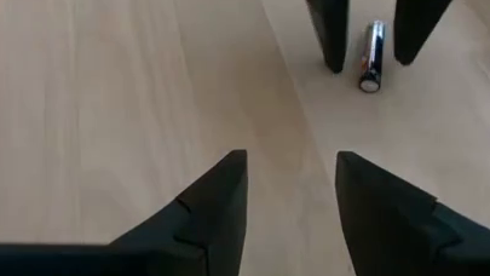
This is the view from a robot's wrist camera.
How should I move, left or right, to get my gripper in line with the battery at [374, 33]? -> It's right for the battery at [374, 33].
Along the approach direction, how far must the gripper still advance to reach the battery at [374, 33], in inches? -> Roughly 4.3 in ahead of the tips.
